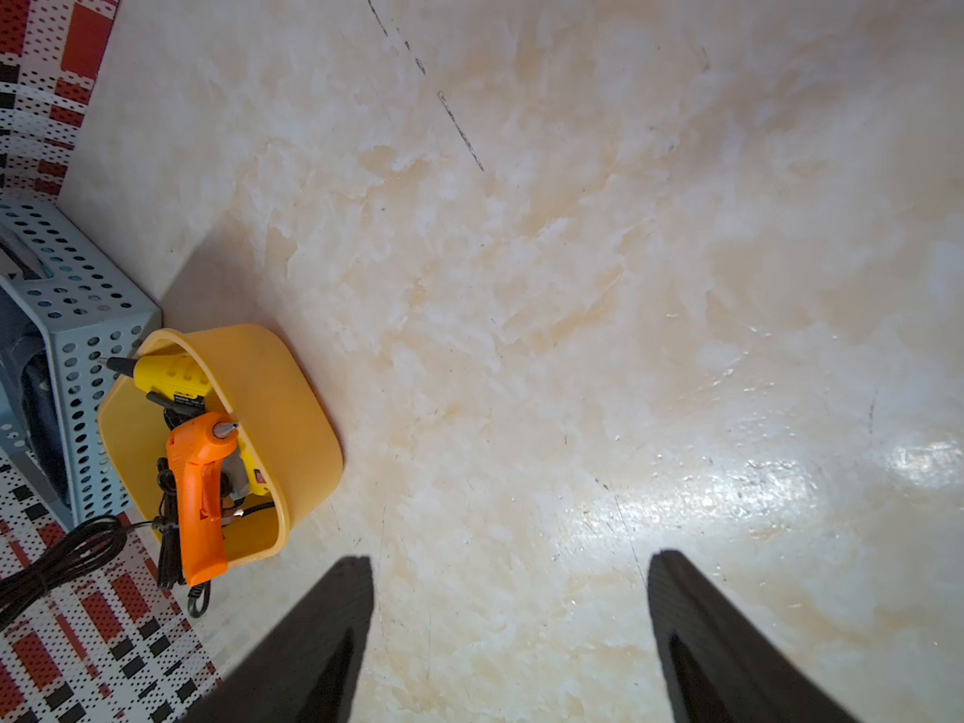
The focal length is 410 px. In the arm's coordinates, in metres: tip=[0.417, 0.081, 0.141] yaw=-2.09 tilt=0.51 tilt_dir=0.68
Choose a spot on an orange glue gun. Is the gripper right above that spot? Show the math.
Orange glue gun: at (202, 440)
Where the gripper would land: (624, 393)
Offset right in the picture ≈ -0.267 m
Offset up in the picture ≈ -0.056 m
Picture right, in the arm's axes = (cos(yaw), sin(yaw)) = (cos(-2.09), sin(-2.09)) = (-0.496, -0.868)
Picture up, in the arm's axes = (-sin(yaw), cos(yaw)) = (0.868, -0.496)
Move = offset right × picture right + offset up × picture up = -0.267 × (-0.496, -0.868) + (-0.056) × (0.868, -0.496) = (0.084, 0.260) m
New position = tip + move = (0.417, 0.081) + (0.084, 0.260) = (0.501, 0.341) m
Distance to move = √(0.084² + 0.260²) = 0.273 m
Lined up (within 0.02 m)? 0.273 ≥ 0.02, so no
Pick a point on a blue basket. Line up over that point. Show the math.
Blue basket: at (89, 309)
Where the gripper would land: (624, 393)
Offset right in the picture ≈ -0.439 m
Offset up in the picture ≈ 0.012 m
Picture right, in the arm's axes = (cos(yaw), sin(yaw)) = (cos(-2.09), sin(-2.09)) = (-0.496, -0.868)
Picture up, in the arm's axes = (-sin(yaw), cos(yaw)) = (0.868, -0.496)
Move = offset right × picture right + offset up × picture up = -0.439 × (-0.496, -0.868) + 0.012 × (0.868, -0.496) = (0.228, 0.375) m
New position = tip + move = (0.417, 0.081) + (0.228, 0.375) = (0.645, 0.456) m
Distance to move = √(0.228² + 0.375²) = 0.439 m
Lined up already (within 0.02 m)? 0.439 ≥ 0.02, so no
